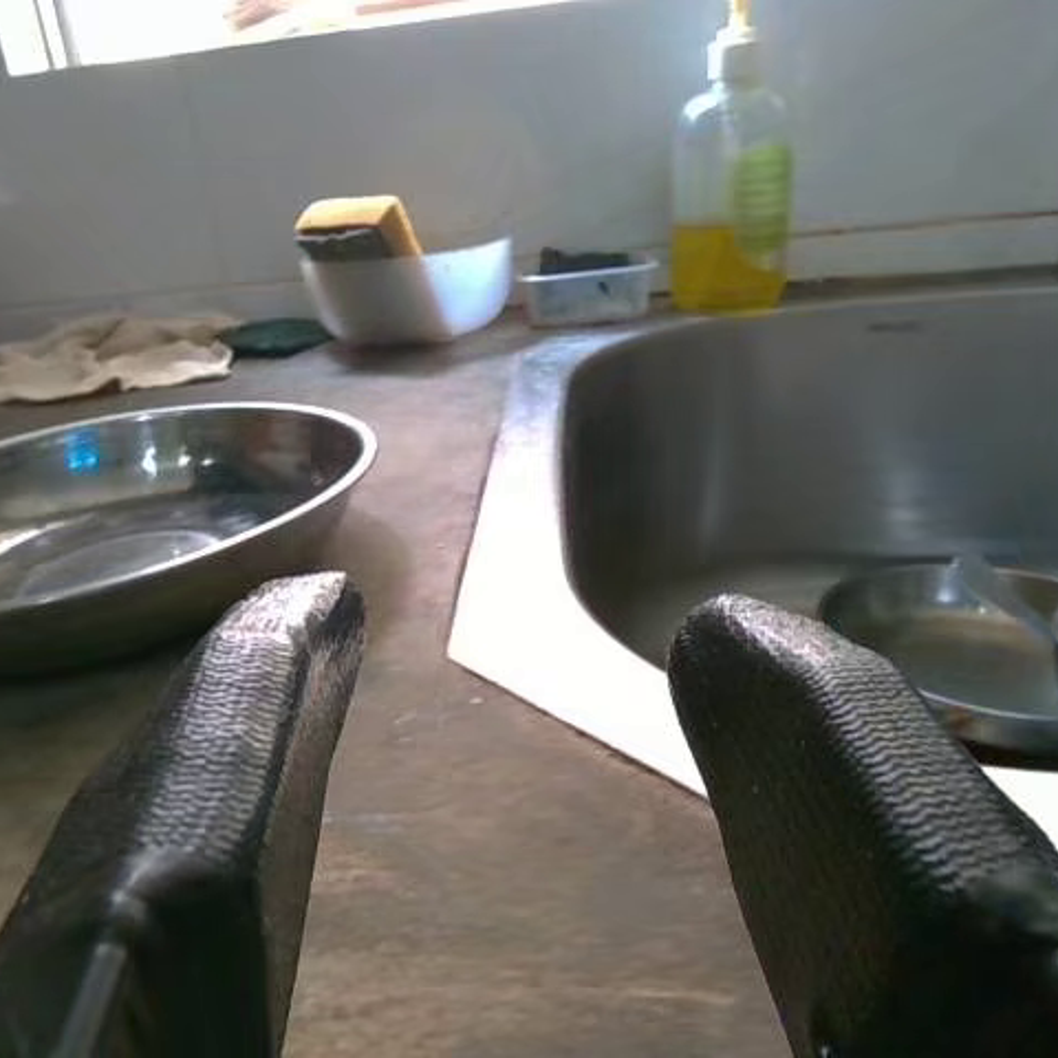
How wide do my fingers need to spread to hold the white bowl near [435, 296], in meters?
0.051 meters
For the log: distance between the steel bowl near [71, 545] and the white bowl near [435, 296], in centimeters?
29.1 centimeters
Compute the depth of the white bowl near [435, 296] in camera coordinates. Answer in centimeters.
53.1 centimeters
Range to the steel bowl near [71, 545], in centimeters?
30.7 centimeters
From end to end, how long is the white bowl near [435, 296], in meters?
0.121 meters
